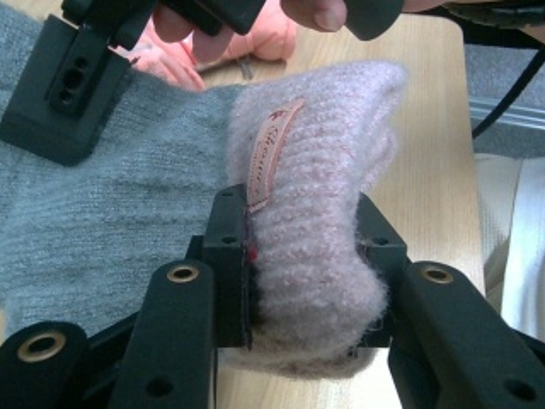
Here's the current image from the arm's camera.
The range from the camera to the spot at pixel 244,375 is 20.8 cm.
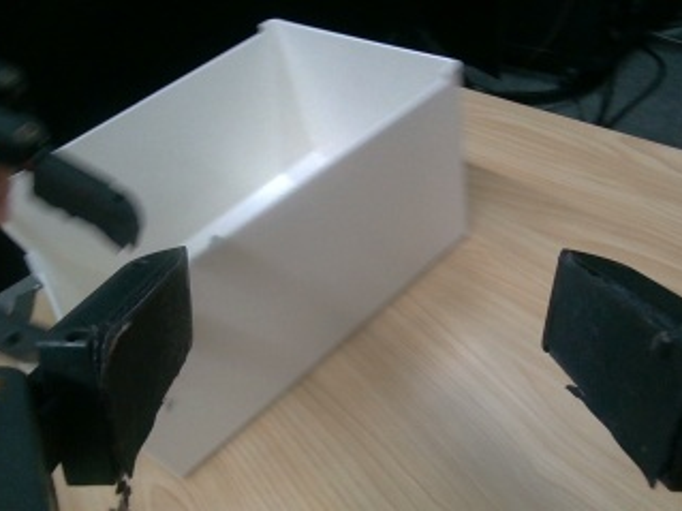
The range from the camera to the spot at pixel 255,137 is 45.3 cm.
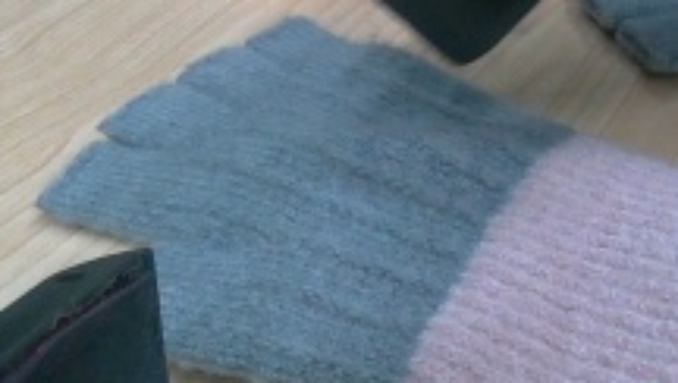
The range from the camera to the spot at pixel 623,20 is 20.1 cm.
